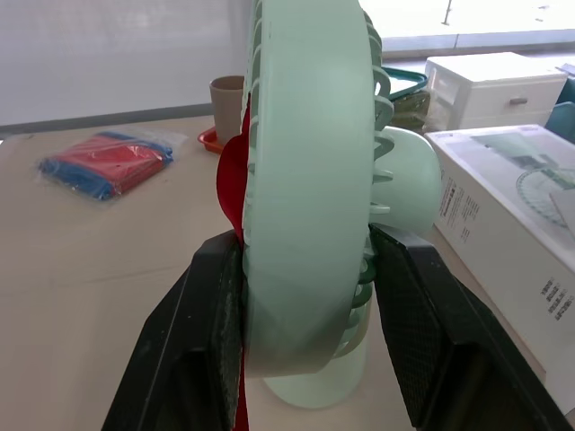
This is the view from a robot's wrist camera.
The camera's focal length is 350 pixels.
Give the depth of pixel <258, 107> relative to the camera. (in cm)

7.2cm.

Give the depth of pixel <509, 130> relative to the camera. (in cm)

40.7cm.

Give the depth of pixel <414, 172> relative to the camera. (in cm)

11.9cm.

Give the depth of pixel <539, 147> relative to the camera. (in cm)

37.6cm.

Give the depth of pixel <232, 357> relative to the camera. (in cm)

6.6cm.

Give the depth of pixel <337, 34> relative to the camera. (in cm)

7.6cm.

